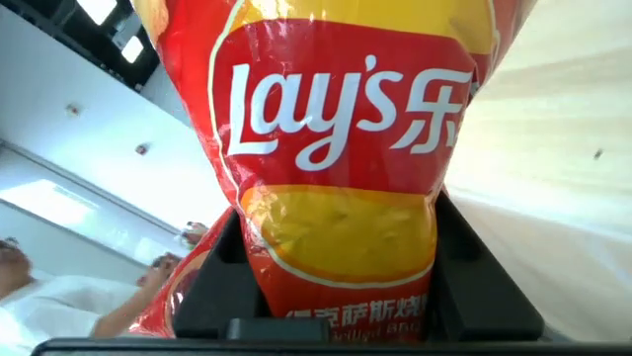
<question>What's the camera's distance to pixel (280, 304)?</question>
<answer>~0.074 metres</answer>
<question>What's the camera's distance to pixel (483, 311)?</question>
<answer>~0.068 metres</answer>
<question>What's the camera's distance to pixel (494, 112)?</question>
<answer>~0.271 metres</answer>
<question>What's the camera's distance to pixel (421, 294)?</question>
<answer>~0.077 metres</answer>
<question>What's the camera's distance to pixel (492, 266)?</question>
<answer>~0.078 metres</answer>
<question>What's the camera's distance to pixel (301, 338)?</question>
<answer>~0.061 metres</answer>
